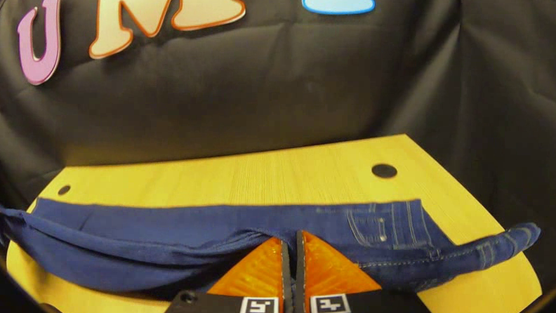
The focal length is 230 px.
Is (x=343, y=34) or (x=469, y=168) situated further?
(x=469, y=168)

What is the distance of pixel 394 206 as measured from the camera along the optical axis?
1.108ft

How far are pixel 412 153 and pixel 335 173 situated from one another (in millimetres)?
221

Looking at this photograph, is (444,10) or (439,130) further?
(439,130)

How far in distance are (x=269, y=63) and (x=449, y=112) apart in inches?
24.09

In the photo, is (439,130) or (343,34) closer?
(343,34)

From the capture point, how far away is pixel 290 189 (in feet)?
1.422

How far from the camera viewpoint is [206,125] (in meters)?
0.490

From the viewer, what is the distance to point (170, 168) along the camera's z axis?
0.530 meters

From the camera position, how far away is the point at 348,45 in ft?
1.415

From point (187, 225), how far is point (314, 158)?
329 millimetres

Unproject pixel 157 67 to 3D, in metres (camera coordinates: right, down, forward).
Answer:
(-0.255, -0.201, 0.388)

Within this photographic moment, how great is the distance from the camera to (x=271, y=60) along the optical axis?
42.6 cm

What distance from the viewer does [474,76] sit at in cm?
48.2

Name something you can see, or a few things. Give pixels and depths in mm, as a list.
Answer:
- yellow wooden table [264,177]: 475 mm
- dark blue denim jeans [208,237]: 325 mm

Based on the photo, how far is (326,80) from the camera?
18.82 inches

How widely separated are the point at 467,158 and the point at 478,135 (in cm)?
11.1

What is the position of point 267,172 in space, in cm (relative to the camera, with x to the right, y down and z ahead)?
(-2.4, 4.0, 49.4)
